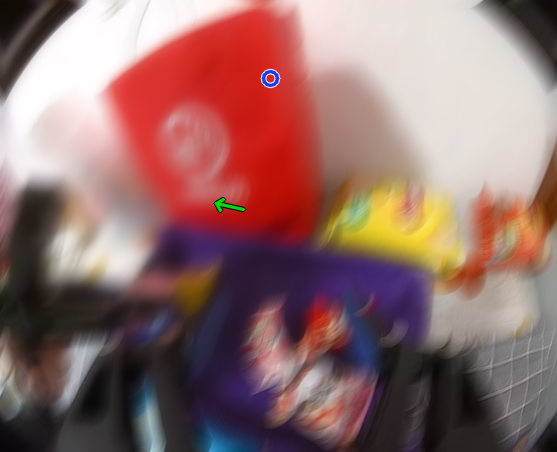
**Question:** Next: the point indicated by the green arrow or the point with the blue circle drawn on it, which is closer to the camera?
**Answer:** point with the blue circle drawn on it

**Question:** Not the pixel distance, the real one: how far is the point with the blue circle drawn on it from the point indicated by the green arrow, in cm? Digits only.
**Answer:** 16.9

